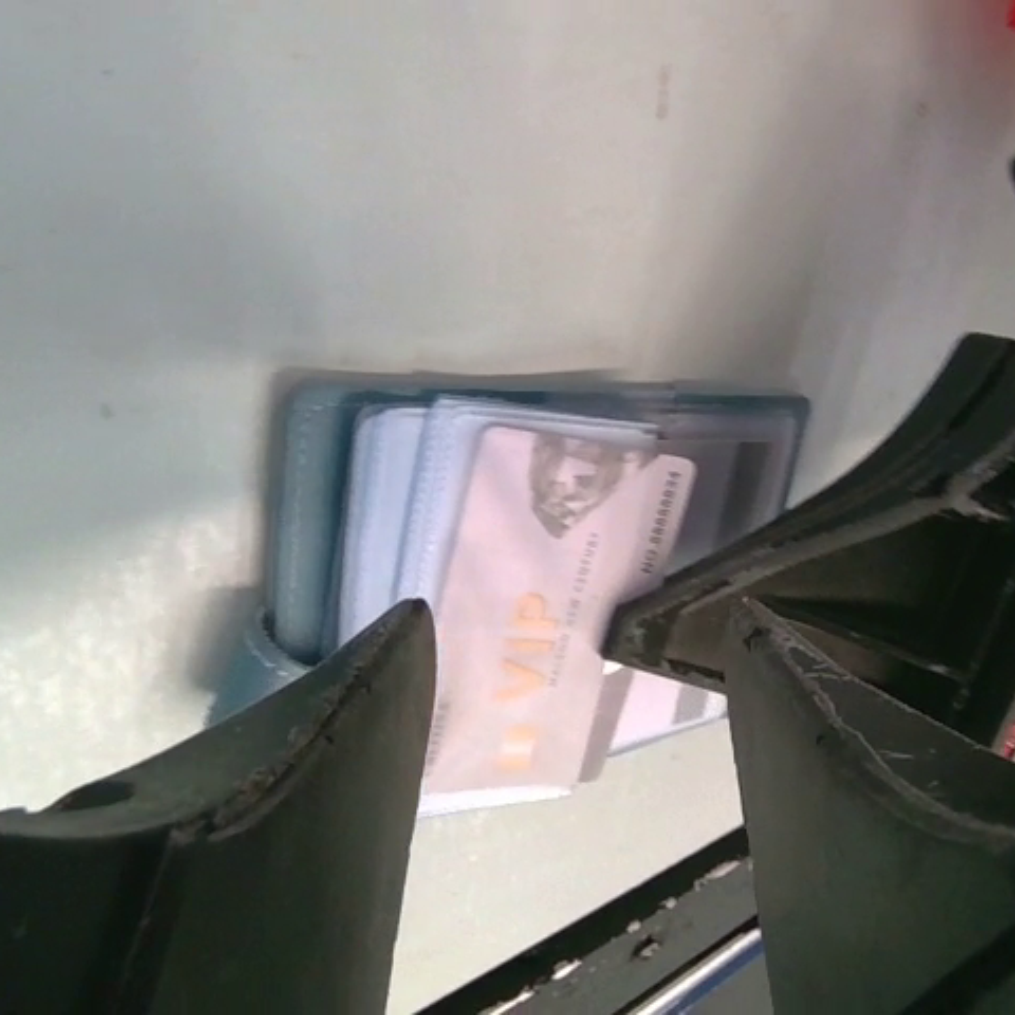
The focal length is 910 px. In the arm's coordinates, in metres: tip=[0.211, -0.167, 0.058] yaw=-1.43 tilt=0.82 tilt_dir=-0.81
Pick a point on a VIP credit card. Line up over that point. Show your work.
VIP credit card: pixel (571, 502)
Spot straight below the gripper: (434, 532)
Offset right in the picture ≈ 0.034 m
Offset up in the picture ≈ -0.004 m
Picture right, in the arm's axes = (cos(yaw), sin(yaw)) = (cos(-1.43), sin(-1.43)) = (0.140, -0.990)
Picture up, in the arm's axes = (-sin(yaw), cos(yaw)) = (0.990, 0.140)
Move = offset right * picture right + offset up * picture up = 0.034 * (0.140, -0.990) + (-0.004) * (0.990, 0.140) = (0.001, -0.034) m
Target = tip + move = (0.211, -0.167) + (0.001, -0.034) = (0.212, -0.201) m
Distance to move = sqrt(0.001^2 + (-0.034)^2) = 0.034 m
Already lined up (within 0.02 m)? 0.034 >= 0.02, so no
